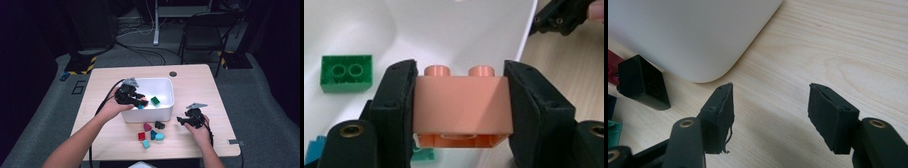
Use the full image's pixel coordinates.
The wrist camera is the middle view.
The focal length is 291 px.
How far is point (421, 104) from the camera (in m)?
0.10
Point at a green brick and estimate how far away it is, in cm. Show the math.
Position in the image: (347, 71)
Opposite edges: (322, 74), (371, 74)
Size in pixels = 371 − 322 = 49 px
Physical size ≈ 4.6 cm
Distance from the camera = focal length × physical size ÷ size in pixels = 291 × 4.6 ÷ 49 = 27.3 cm
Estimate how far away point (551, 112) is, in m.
0.07
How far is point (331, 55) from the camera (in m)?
0.30
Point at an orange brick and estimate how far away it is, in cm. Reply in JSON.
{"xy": [460, 107], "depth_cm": 9.6}
